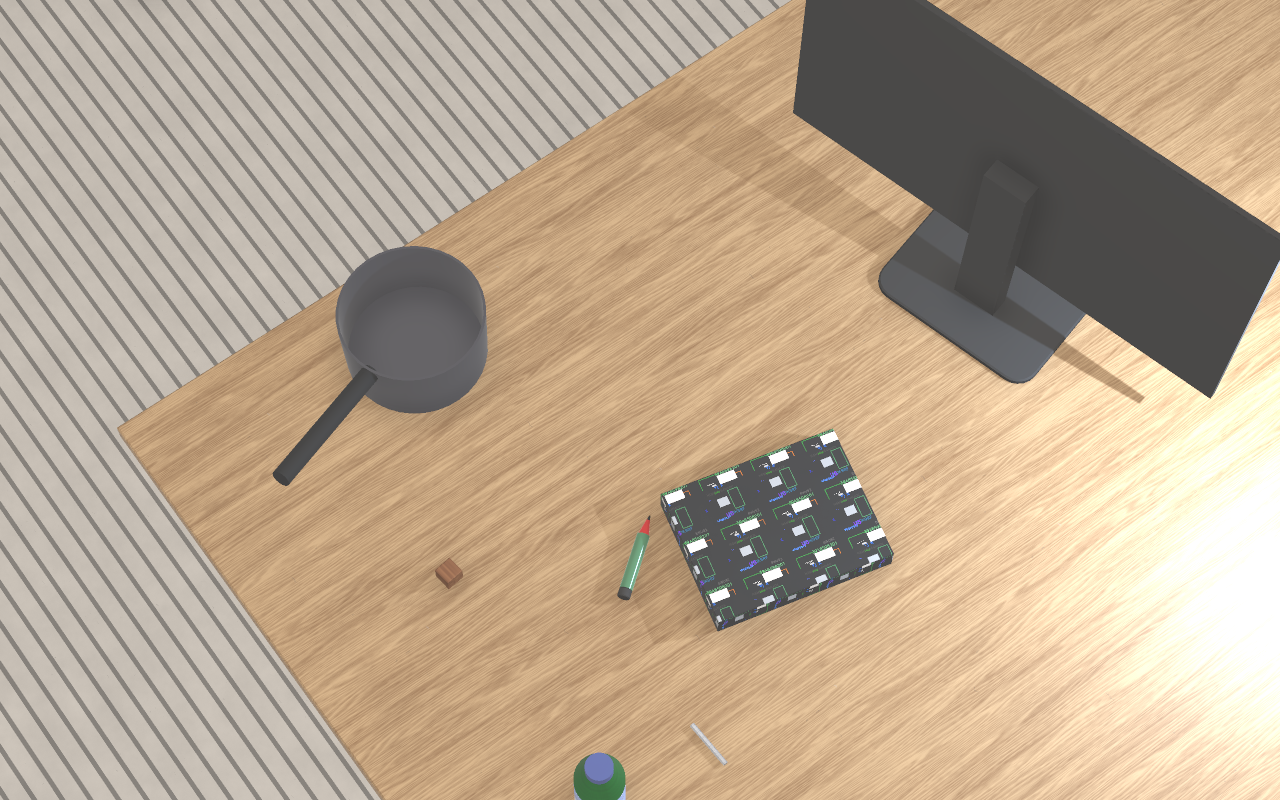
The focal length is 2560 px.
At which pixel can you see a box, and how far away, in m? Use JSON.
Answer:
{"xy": [776, 529], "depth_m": 2.852}

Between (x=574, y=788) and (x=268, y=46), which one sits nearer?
(x=574, y=788)

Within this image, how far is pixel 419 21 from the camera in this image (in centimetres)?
410.5

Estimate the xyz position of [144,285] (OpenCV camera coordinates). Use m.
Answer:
(-0.755, -0.175, 3.904)

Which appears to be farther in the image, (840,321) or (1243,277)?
(840,321)

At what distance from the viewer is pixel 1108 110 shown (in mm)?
3118

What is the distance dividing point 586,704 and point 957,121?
0.751m

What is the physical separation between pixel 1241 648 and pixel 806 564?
1.606 feet

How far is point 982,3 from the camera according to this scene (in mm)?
3181

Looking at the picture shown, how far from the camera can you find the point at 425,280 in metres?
2.992

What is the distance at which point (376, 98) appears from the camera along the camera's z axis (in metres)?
4.045

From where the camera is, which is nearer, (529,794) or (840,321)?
(529,794)

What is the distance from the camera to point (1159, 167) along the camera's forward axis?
256.9 cm

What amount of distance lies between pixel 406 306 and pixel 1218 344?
929mm

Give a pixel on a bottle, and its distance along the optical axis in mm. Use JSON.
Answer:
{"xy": [599, 778], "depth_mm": 2626}

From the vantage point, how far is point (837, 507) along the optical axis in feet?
9.394

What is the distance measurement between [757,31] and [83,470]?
50.15 inches

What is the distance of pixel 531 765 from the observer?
2770mm

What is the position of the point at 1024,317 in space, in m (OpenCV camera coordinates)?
(0.449, -0.096, 2.988)
